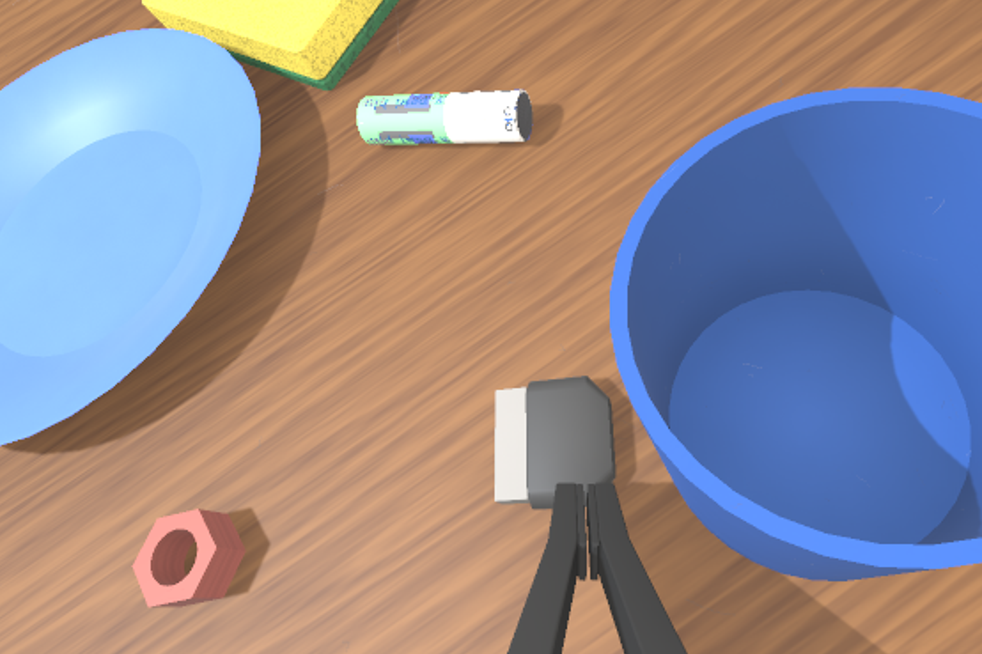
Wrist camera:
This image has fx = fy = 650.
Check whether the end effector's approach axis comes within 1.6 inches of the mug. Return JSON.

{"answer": false}

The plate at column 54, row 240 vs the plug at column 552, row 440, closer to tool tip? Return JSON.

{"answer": "plug"}

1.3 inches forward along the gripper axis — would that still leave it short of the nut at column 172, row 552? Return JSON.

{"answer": false}

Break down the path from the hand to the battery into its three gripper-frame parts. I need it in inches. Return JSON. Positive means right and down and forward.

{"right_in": -1.9, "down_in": -3.0, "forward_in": 4.5}

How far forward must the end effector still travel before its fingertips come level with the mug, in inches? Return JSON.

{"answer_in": 0.9}

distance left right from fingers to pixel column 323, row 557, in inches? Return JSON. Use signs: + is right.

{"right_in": -3.1}

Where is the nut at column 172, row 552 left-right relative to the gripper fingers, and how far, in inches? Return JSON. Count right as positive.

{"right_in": -5.1}

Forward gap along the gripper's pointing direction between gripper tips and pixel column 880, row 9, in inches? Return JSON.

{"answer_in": 4.8}

